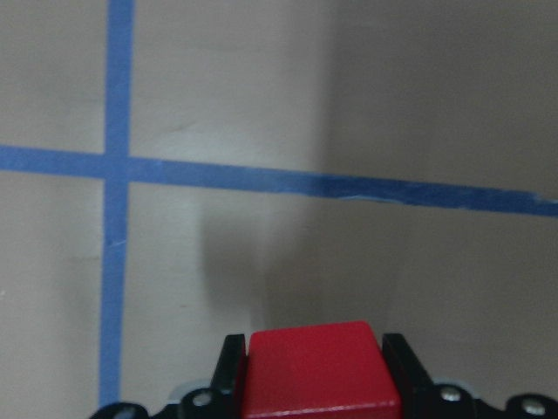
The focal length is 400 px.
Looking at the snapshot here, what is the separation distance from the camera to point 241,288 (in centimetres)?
17.7

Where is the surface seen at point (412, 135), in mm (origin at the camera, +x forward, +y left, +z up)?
(164, -53, 30)

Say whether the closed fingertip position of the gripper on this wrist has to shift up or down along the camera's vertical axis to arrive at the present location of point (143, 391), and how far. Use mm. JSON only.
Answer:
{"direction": "down", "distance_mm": 26}

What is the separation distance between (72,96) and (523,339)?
220 mm

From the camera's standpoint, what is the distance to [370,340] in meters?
0.147

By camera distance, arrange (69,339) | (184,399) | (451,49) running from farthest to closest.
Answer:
(69,339)
(451,49)
(184,399)

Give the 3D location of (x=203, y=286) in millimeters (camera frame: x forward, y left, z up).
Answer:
(177, 34, -33)

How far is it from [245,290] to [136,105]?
0.089 meters

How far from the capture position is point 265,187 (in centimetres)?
16.7

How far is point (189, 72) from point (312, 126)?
0.171 feet

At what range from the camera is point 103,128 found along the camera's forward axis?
0.161m

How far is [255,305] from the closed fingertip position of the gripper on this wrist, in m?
0.034

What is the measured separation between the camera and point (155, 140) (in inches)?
6.39

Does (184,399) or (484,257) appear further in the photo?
(484,257)

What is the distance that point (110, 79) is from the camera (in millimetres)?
157

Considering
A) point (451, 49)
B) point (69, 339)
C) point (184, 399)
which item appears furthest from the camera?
point (69, 339)

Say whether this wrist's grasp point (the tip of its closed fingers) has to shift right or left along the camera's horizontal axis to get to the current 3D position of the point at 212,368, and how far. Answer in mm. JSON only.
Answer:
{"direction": "left", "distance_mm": 44}

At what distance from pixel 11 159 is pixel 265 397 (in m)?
0.136

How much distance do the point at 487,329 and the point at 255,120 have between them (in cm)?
13.9

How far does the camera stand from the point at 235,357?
0.137m

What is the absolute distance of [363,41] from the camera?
0.155 metres

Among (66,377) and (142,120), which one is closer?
(142,120)

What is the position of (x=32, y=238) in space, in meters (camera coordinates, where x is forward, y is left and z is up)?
(0.170, 0.105, -0.012)

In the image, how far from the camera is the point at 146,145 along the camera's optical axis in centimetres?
16.3

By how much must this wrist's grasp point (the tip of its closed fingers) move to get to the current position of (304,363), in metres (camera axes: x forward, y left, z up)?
(-0.022, 0.004, 0.005)

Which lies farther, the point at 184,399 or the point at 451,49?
the point at 451,49

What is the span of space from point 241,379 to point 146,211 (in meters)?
0.079
